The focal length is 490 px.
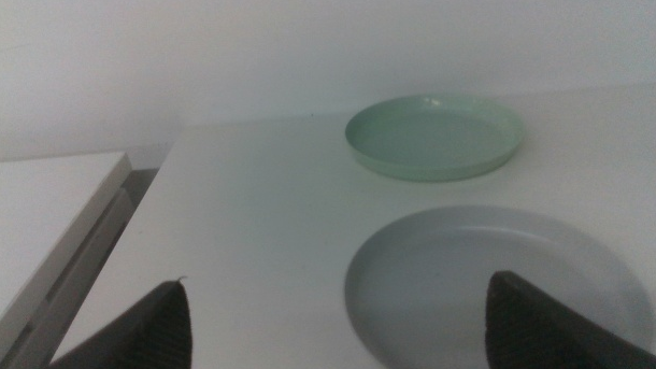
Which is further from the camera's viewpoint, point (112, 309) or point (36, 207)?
point (36, 207)

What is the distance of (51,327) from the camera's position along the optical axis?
16.11 inches

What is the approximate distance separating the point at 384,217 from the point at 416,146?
0.460ft

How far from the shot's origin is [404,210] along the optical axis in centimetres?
43.5

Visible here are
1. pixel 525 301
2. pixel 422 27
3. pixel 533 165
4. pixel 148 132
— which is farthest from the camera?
pixel 148 132

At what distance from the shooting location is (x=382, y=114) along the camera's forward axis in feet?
1.973

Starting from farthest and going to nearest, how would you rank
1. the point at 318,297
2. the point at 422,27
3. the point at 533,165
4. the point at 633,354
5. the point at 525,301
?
1. the point at 422,27
2. the point at 533,165
3. the point at 318,297
4. the point at 525,301
5. the point at 633,354

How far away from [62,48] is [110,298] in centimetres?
36.4

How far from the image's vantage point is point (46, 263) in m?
0.414

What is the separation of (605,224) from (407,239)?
0.512 ft

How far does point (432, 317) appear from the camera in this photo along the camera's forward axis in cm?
31.9

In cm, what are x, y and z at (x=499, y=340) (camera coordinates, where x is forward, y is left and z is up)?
(11.2, -3.9, -3.6)

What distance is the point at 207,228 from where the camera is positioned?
1.440 ft

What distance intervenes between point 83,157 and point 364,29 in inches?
14.50

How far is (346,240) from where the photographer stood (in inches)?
15.84

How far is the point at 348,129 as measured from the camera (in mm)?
559

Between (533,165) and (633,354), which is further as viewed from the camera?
(533,165)

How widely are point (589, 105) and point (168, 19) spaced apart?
50.8cm

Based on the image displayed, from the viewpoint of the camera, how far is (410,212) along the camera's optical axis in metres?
0.432

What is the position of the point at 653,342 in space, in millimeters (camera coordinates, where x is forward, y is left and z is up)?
(286, -190, -92)

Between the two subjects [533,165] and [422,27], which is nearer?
[533,165]

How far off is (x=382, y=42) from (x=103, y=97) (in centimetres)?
35.9

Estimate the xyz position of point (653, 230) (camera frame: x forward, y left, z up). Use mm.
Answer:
(375, -248, -35)
